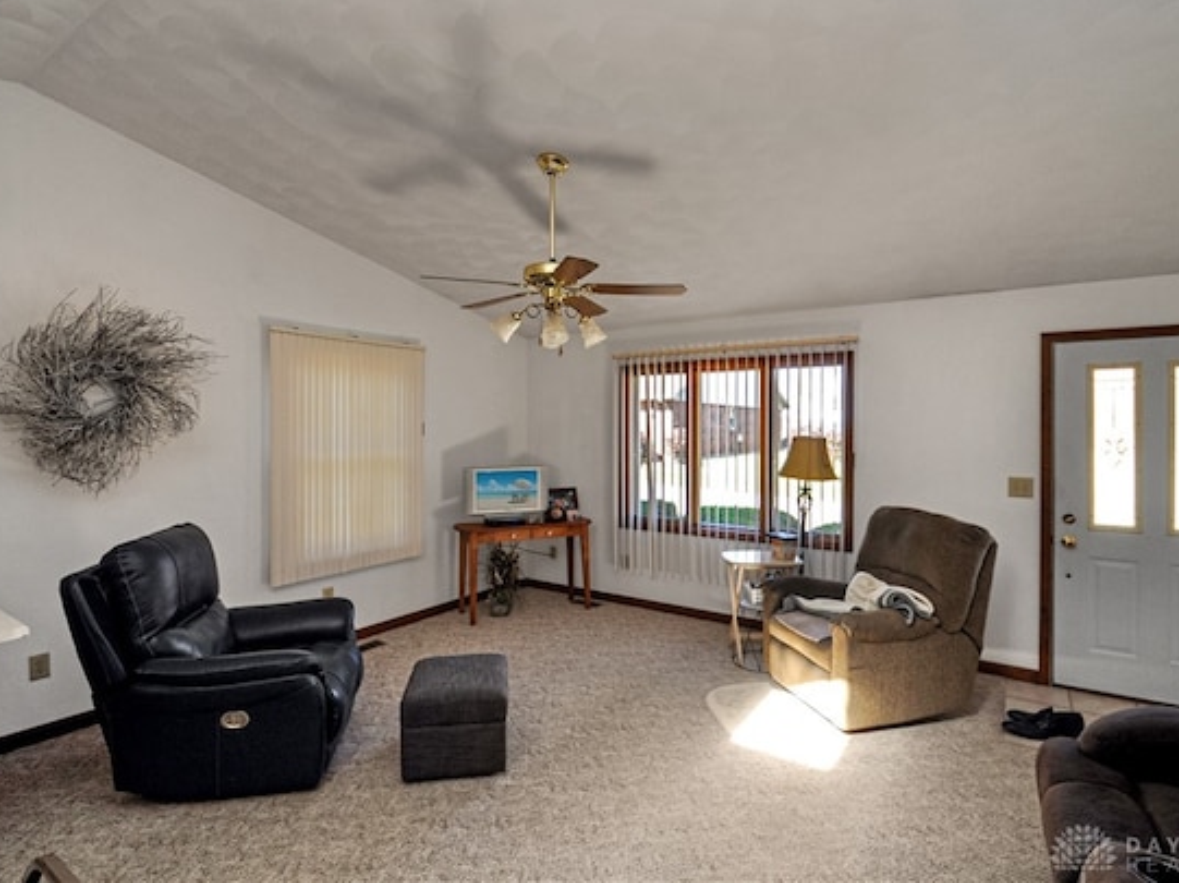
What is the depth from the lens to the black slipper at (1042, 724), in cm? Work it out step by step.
Edge pixels: (1000, 726), (1084, 722)
True span across the line of sight ≈ 40.7 cm
Apparent span = √((1084 − 1000)² + (726 − 722)²) = 84 px
Focal length ≈ 650 px
Distance = focal length × true span ÷ apparent span = 650 × 40.7 ÷ 84 = 314.9 cm
